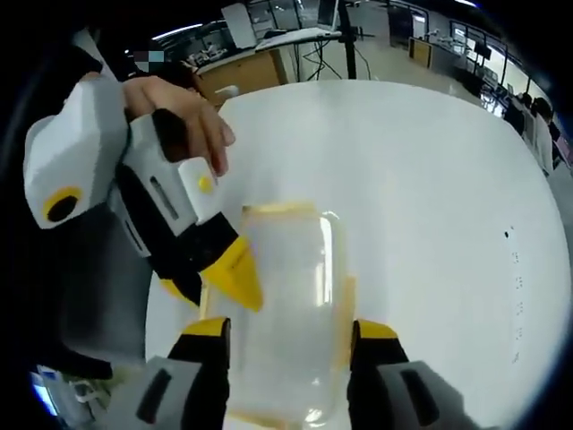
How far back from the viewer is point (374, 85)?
0.36 meters

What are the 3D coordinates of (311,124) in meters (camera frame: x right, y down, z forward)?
(0.044, -0.200, 0.311)

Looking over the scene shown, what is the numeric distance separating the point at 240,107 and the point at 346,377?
1.909ft

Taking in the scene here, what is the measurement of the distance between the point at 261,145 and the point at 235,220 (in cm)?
15.3

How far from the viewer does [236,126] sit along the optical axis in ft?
1.20

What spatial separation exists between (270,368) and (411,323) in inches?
6.21

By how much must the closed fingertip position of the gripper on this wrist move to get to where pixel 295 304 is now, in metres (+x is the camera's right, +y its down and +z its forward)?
(-0.004, 0.023, 0.062)

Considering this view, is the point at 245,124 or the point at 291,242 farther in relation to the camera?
the point at 245,124

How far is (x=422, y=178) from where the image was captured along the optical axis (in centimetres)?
21.7

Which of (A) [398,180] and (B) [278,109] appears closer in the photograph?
(A) [398,180]

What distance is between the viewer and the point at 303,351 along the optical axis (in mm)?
165

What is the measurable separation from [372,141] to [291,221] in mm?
197

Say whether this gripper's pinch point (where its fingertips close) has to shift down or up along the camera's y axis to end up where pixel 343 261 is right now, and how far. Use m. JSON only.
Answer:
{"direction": "up", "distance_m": 0.022}

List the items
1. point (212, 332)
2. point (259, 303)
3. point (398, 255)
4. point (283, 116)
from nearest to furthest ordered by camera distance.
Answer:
point (212, 332) < point (259, 303) < point (398, 255) < point (283, 116)

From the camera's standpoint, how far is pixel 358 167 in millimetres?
245

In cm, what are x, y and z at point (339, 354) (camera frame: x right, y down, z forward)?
(5.3, 12.6, 15.6)

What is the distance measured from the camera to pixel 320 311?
18.0 cm

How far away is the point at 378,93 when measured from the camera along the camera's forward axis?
33.6 centimetres

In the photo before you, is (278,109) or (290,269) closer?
(290,269)

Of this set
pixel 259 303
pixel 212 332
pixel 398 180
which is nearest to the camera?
pixel 212 332

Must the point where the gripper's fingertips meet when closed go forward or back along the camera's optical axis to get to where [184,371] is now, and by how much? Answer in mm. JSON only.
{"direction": "back", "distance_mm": 80}

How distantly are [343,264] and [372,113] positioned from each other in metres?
0.32

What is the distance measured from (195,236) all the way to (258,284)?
5.0cm

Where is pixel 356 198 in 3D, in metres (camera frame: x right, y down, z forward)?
(0.088, -0.041, 0.225)

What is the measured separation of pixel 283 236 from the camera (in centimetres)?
22.5

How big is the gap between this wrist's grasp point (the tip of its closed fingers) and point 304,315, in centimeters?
6.4

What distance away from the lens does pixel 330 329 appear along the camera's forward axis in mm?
170
